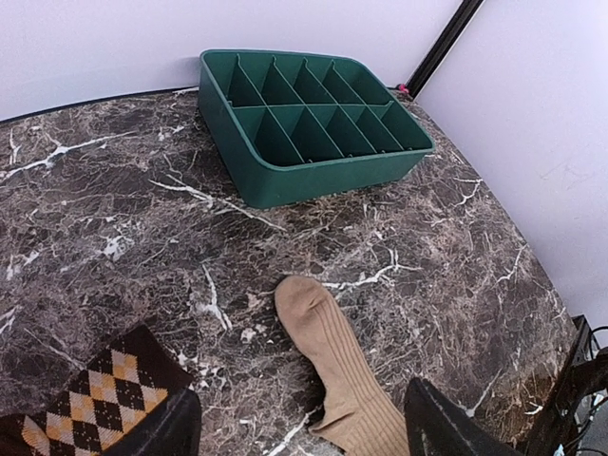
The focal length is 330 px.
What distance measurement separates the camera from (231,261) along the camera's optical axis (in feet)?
1.092

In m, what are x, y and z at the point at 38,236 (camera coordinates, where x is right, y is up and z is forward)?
(-0.266, -0.007, 0.264)

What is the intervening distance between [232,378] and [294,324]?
82 millimetres

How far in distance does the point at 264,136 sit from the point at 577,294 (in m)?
0.749

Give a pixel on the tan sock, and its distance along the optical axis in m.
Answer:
(332, 356), 0.304 m

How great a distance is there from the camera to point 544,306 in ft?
1.602

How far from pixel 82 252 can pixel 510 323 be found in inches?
23.20

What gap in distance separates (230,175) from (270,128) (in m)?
0.076

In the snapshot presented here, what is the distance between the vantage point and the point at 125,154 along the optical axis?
1.170ft

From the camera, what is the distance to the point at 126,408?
214 millimetres

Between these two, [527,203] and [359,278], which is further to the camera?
[527,203]

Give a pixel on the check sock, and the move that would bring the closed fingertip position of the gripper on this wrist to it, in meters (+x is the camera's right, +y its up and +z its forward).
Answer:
(101, 400), offset (-0.160, -0.087, 0.117)

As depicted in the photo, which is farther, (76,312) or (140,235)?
(140,235)

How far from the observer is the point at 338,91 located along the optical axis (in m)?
0.513

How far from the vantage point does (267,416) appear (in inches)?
10.19

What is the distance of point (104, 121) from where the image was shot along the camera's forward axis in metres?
0.373

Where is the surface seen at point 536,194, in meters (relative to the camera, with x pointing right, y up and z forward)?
(0.540, 0.079, 0.595)

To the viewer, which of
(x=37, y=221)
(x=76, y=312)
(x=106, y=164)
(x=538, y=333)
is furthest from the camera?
(x=538, y=333)

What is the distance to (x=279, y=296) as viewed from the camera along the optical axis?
0.320 metres
